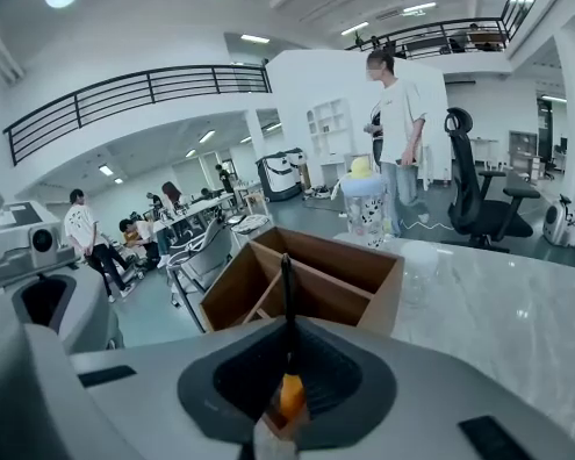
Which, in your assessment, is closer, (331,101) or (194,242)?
(194,242)

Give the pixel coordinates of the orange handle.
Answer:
[290,396]

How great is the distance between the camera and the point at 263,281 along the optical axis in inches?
11.07

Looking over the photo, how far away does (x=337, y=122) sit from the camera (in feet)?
10.875

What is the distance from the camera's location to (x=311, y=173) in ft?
13.646

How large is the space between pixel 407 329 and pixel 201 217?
2.099 meters

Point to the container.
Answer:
[317,281]

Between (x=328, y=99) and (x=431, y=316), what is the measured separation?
421.0 centimetres

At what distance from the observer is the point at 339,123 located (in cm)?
330.1

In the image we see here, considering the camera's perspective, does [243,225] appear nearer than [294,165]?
Yes

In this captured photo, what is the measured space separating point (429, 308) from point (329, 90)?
4235 mm

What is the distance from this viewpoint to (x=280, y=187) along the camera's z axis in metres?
3.758

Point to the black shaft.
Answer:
(288, 281)

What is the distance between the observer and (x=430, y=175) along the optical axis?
260.8cm

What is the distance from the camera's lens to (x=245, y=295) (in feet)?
0.871

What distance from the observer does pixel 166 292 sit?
188.2 centimetres

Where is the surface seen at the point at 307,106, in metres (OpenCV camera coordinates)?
(0.439, -2.845, 3.532)

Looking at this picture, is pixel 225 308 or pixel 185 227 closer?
pixel 225 308

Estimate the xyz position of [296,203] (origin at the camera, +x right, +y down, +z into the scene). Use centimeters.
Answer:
(18.5, -52.3, 346.6)

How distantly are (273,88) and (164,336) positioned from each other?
17.430 ft
